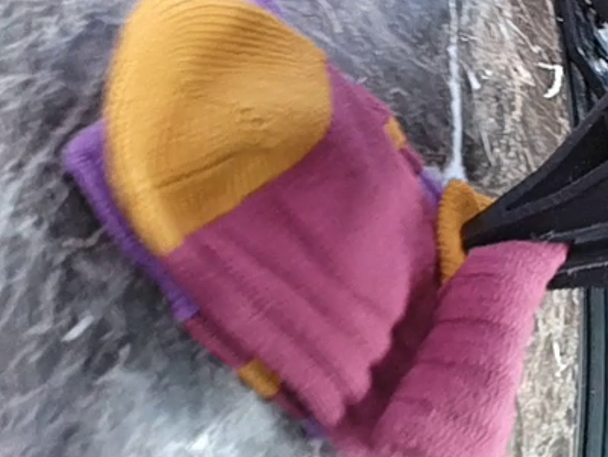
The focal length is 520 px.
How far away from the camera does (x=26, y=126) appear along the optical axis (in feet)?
0.288

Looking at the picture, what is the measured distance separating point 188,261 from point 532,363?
0.158 m

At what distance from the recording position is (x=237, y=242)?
0.313 feet

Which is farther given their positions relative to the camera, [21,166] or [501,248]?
[501,248]

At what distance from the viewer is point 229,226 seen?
0.314 feet

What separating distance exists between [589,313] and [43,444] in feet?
0.828

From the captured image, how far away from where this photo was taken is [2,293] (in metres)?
0.079

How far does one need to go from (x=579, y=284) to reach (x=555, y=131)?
163 millimetres

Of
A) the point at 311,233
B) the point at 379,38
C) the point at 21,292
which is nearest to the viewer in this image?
the point at 21,292

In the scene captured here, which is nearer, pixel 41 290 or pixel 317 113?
pixel 41 290

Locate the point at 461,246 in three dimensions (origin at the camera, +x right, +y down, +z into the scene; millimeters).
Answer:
(43, 5, 139)

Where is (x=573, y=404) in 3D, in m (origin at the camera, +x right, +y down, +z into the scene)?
(0.124, 0.080, 0.207)

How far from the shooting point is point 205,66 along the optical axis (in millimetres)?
93

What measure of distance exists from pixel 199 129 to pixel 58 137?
0.092 feet

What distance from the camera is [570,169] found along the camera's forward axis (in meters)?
0.139

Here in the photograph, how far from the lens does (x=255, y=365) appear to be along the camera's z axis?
3.89 inches

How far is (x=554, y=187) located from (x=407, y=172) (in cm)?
4.6

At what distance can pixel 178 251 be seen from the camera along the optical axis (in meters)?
0.084

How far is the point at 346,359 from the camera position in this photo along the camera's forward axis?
4.02 inches

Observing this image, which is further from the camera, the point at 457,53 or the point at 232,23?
the point at 457,53

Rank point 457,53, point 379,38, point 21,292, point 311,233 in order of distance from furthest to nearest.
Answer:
point 457,53
point 379,38
point 311,233
point 21,292

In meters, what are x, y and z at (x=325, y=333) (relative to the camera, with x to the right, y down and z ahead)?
(0.004, 0.020, 0.100)

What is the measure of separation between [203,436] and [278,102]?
68 mm
